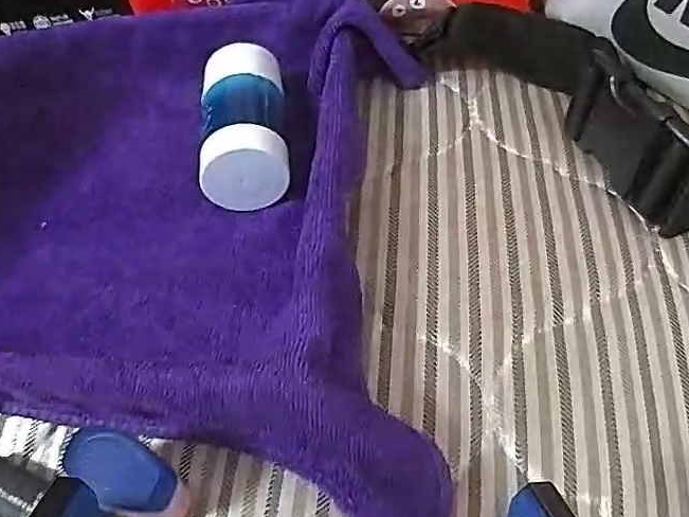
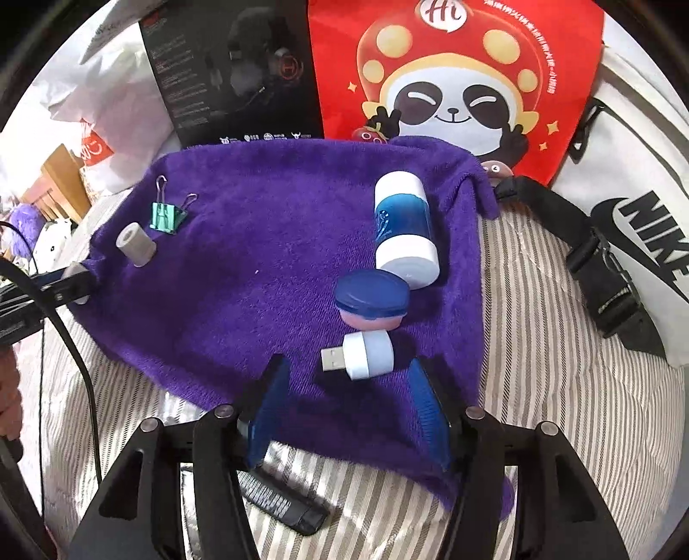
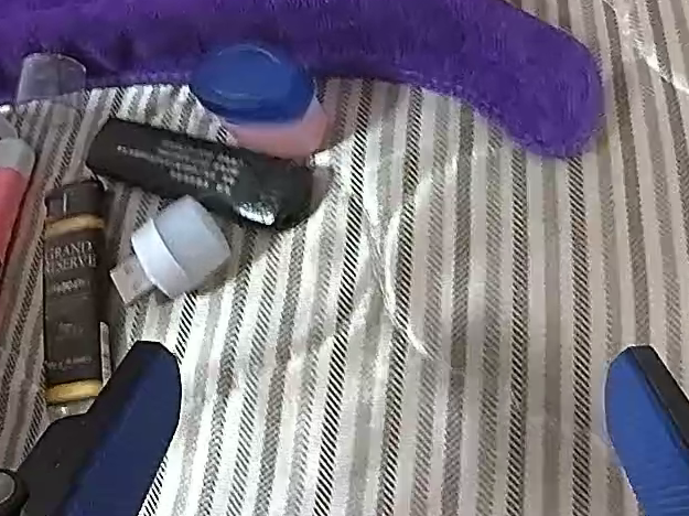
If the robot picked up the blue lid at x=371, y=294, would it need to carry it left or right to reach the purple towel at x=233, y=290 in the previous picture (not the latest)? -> Left.
